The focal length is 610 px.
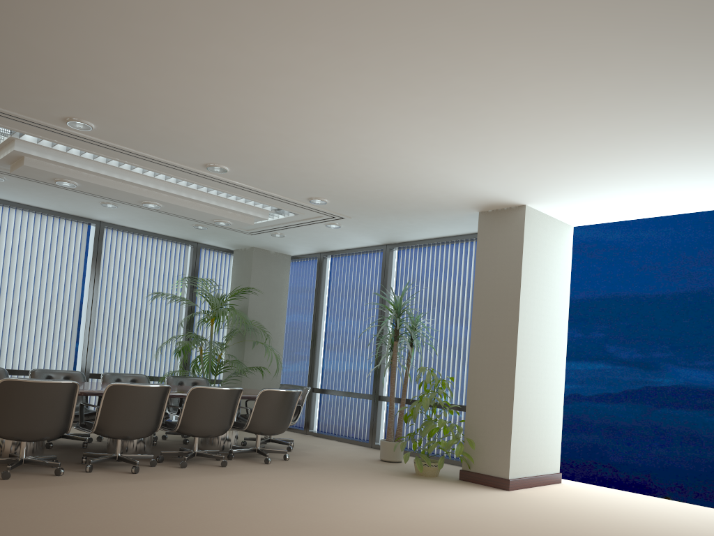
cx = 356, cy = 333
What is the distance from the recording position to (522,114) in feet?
14.4

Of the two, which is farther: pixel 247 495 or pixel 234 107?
pixel 247 495

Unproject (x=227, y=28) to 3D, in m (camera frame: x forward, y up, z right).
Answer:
(3.54, 1.75, -0.74)

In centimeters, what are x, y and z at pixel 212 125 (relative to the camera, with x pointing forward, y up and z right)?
(505, 170, -119)

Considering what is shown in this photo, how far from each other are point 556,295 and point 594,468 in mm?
25952

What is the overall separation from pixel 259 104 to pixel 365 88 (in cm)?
87

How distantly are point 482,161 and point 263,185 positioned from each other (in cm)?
247

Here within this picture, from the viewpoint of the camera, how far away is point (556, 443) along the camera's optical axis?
7137 millimetres

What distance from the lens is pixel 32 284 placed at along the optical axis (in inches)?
339

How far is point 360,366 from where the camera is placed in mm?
9542

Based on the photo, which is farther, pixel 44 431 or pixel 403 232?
pixel 403 232

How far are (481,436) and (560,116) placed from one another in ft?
11.7

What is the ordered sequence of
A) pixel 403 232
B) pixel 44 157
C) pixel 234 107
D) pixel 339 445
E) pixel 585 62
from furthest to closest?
1. pixel 339 445
2. pixel 403 232
3. pixel 44 157
4. pixel 234 107
5. pixel 585 62

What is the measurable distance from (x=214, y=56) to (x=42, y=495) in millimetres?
3443

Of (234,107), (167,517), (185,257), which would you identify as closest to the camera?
(167,517)

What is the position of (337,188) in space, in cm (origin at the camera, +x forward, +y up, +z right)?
(655, 154, -20)

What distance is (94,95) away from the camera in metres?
4.63

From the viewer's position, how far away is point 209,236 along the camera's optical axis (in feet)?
31.7

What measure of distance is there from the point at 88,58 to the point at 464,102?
99.4 inches

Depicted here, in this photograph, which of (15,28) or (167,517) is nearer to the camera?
(15,28)

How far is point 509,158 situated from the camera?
527 centimetres

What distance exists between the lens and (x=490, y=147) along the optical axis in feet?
16.6

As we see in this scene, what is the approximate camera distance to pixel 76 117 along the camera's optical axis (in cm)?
509
